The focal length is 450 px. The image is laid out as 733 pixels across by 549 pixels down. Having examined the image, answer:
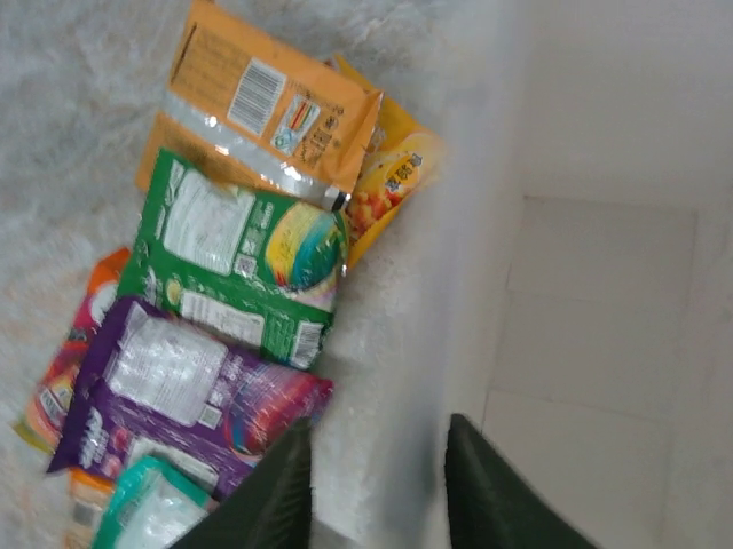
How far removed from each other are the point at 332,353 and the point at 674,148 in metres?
0.280

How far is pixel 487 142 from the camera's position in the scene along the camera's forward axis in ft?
1.091

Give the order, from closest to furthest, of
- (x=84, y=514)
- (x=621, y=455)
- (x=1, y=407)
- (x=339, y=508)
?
(x=621, y=455)
(x=339, y=508)
(x=84, y=514)
(x=1, y=407)

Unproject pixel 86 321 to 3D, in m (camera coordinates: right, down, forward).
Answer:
(-0.216, 0.036, 0.337)

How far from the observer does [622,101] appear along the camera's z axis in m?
0.319

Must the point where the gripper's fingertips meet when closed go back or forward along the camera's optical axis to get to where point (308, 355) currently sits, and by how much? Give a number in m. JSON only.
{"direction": "forward", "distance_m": 0.210}

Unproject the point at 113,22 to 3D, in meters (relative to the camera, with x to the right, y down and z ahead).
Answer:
(-0.243, -0.240, 0.419)

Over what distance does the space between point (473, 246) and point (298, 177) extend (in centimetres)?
13.2

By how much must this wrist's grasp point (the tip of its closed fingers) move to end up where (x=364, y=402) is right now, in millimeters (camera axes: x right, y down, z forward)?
(-6, 55, 223)

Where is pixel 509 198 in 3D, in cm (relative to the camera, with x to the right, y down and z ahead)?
(10.0, -5.5, 32.3)

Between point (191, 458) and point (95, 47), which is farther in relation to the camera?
point (95, 47)

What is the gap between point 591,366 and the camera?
0.967 feet

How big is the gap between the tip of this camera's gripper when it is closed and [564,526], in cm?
4.5

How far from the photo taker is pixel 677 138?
308 millimetres

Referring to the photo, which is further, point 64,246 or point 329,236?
point 64,246

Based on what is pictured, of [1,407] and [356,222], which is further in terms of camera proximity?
[1,407]

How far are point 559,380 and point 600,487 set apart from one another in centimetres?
7.0

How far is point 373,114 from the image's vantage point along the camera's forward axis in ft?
0.921

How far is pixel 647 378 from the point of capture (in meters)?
0.288

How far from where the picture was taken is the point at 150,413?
0.291 metres

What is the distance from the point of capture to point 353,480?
311mm

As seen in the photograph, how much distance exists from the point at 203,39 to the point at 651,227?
33.5 centimetres

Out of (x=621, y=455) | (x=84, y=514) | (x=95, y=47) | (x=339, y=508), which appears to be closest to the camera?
(x=621, y=455)

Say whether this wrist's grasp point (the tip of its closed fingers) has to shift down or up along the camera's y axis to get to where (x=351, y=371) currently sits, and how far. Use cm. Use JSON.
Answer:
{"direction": "down", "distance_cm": 3.5}

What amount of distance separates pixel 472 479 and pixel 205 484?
0.274 m

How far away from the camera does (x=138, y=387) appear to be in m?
0.292

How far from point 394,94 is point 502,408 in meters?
0.249
